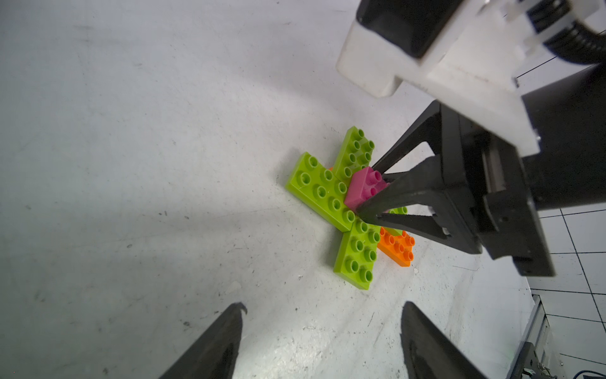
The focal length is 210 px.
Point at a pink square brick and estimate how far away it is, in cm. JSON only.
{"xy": [367, 184], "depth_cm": 17.0}
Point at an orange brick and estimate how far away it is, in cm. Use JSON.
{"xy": [394, 245], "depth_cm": 20.5}
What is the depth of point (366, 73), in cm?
8.8
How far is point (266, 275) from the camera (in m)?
0.142
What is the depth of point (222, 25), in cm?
16.9
